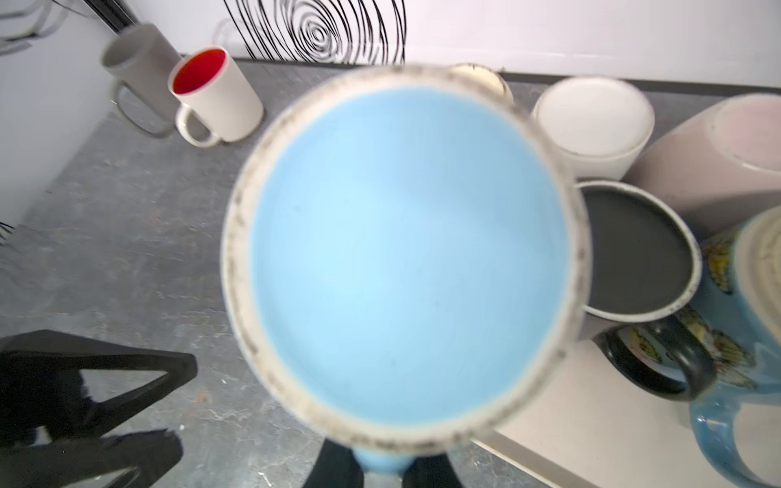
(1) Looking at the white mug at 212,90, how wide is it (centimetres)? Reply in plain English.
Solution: Roughly 10.3 cm.
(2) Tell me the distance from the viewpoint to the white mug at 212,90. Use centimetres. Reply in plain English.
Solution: It's about 33.5 cm away.
